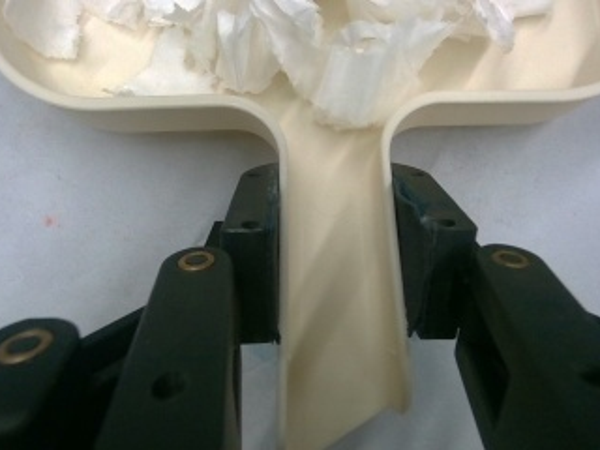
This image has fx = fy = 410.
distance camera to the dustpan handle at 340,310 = 99 mm
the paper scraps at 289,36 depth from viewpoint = 99 mm
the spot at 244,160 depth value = 119 mm
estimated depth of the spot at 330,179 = 103 mm
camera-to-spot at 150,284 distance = 116 mm
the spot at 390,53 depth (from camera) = 96 mm
